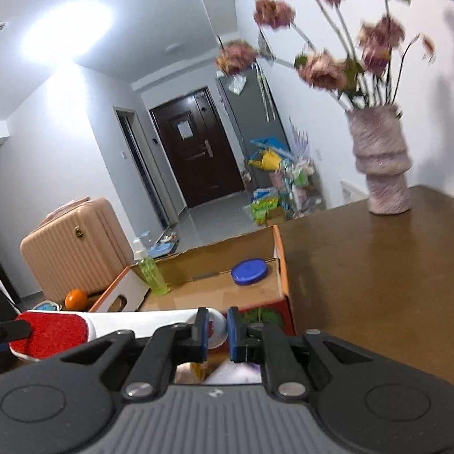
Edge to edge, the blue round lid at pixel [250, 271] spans 6.5cm.
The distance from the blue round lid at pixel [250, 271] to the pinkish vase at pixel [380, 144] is 36.5cm.
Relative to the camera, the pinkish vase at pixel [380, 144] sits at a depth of 40.7cm.
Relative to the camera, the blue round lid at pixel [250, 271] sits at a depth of 45.6cm.
